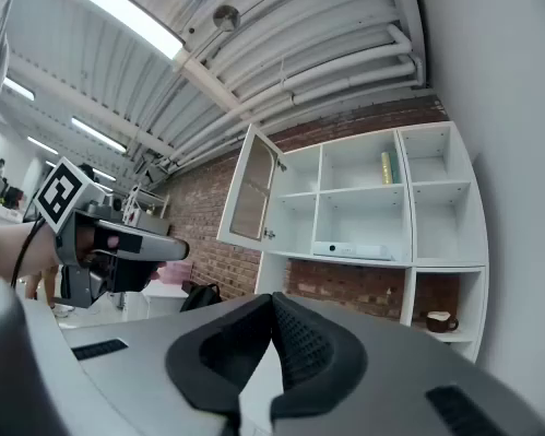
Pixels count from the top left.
<question>Quick one: depth of the door? If it isn't there, say n/a.</question>
<answer>about 35.1 in</answer>
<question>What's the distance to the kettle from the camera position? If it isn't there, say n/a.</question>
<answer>n/a</answer>
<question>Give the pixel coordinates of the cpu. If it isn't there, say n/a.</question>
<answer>n/a</answer>
